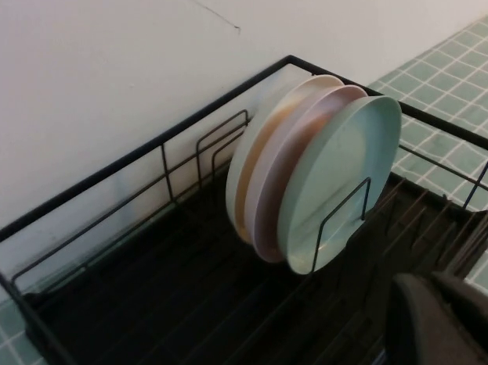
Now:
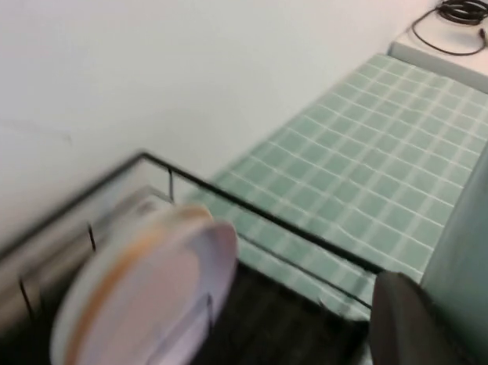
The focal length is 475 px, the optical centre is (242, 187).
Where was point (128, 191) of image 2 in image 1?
[274, 92]
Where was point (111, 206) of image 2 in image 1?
[261, 103]
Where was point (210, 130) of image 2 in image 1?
[346, 47]
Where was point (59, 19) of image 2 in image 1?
out of view
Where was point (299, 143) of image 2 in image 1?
[429, 71]
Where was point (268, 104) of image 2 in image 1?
[401, 29]
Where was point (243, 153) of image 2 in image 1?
[373, 77]
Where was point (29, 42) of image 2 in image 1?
out of view
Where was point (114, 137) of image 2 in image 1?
[269, 39]
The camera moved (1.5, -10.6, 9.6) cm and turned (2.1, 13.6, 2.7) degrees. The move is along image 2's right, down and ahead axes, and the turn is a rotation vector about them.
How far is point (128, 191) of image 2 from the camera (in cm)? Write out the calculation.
In image 1: (274, 92)
Lens distortion: small
With the camera's turn undone = (274, 92) rotated by (-2.1, -13.6, -2.7) degrees = (156, 110)
Parallax in y = 110 - 191 = -81 px
Pixels from centre = 110 - 187 = -77 px
Depth = (focal length × move down - pixels from centre × move ahead) / parallax = (475 × (-10.6) - (-77) × 9.6) / (-81) = (-5035 - (-739.2)) / (-81) = -4295.8 / (-81) = 53.0 cm
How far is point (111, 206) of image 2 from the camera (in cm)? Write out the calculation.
In image 1: (261, 103)
Lens distortion: small
With the camera's turn undone = (261, 103) rotated by (-2.1, -13.6, -2.7) degrees = (144, 121)
Parallax in y = 121 - 206 = -85 px
Pixels from centre = 121 - 187 = -66 px
Depth = (focal length × move down - pixels from centre × move ahead) / parallax = (475 × (-10.6) - (-66) × 9.6) / (-85) = (-5035 - (-633.6)) / (-85) = -4401.4 / (-85) = 51.8 cm
